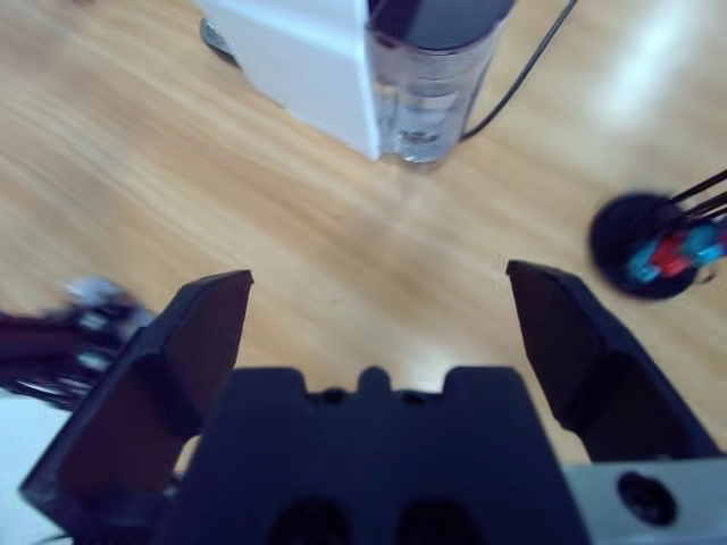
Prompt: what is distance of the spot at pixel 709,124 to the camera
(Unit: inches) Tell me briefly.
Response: Roughly 13.6 inches from the viewpoint.

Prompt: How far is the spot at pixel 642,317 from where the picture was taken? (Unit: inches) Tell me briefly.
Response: 13.0 inches or so.

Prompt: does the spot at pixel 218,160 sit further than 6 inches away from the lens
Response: Yes.

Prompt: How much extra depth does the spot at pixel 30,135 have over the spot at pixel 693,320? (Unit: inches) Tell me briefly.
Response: Something like 3.5 inches.

